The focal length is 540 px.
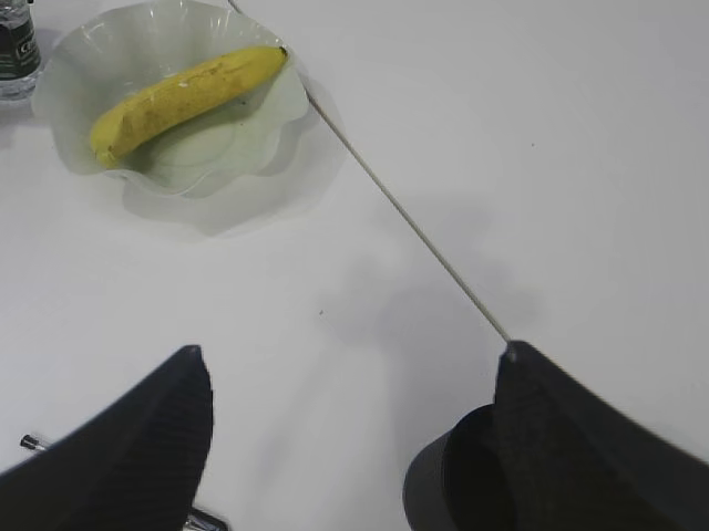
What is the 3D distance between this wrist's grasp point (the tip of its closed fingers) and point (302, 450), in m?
0.291

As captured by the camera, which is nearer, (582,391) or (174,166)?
(582,391)

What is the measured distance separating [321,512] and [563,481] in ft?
1.039

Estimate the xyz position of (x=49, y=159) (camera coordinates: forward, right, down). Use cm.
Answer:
(48.3, -27.1, -7.5)

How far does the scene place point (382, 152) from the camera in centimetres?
52.9

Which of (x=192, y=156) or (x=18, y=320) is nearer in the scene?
(x=18, y=320)

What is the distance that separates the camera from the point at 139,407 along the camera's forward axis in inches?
3.52

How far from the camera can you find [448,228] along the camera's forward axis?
49.1 cm

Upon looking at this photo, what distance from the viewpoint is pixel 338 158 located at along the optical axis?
519 mm

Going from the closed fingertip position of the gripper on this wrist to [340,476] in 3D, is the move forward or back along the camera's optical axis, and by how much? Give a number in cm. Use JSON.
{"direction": "forward", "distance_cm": 25.7}

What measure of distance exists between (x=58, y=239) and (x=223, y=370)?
177 millimetres

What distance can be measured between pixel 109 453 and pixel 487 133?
0.526 meters

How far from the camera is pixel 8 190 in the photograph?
463 mm

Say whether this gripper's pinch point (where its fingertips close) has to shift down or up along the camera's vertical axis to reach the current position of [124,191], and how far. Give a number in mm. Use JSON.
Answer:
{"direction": "up", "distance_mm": 71}

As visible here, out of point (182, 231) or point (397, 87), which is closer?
point (182, 231)

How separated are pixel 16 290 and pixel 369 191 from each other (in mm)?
297

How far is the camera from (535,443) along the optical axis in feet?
0.323

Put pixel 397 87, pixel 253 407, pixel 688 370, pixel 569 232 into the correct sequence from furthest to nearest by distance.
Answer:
1. pixel 397 87
2. pixel 569 232
3. pixel 688 370
4. pixel 253 407

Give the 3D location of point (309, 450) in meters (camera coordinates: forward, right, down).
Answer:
(0.384, -0.033, 0.145)

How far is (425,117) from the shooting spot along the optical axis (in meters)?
0.558

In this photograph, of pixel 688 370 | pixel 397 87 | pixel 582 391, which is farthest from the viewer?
pixel 397 87

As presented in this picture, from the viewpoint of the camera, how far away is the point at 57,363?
1.297 feet

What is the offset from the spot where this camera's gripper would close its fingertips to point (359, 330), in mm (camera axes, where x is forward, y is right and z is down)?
(312, 3, 43)

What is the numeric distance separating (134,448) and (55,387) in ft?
1.185

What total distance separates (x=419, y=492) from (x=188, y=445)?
268 millimetres

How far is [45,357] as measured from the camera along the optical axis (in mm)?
396

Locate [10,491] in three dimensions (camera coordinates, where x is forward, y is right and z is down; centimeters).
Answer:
(6.8, -4.3, 3.1)
